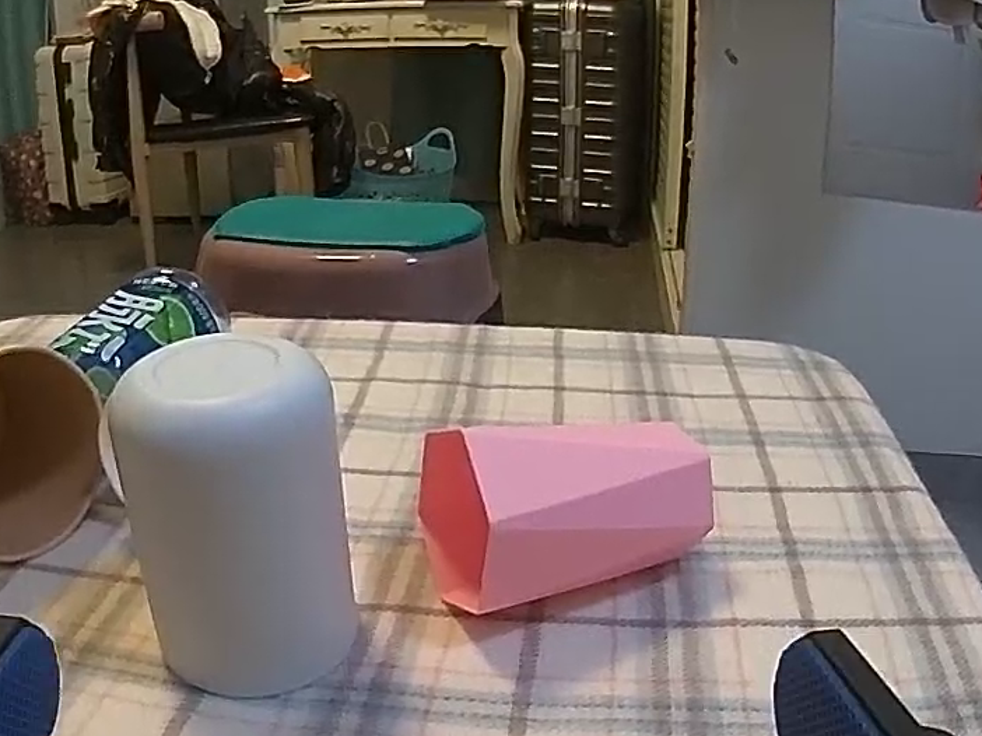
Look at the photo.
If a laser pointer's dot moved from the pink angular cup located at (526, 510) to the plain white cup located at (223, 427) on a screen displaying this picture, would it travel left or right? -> left
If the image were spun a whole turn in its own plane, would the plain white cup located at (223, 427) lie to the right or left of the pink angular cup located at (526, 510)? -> left
